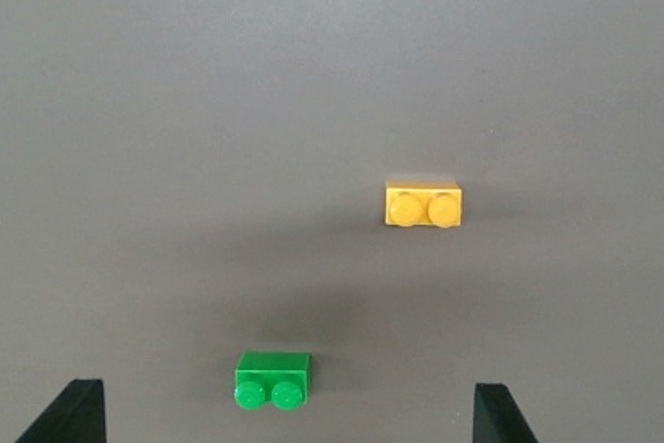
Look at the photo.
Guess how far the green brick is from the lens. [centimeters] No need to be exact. 54 cm from the camera.
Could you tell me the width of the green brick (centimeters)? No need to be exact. Close to 6 cm.
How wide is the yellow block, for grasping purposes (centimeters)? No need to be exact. Something like 4 cm.
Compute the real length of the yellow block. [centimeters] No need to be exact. 6 cm or so.
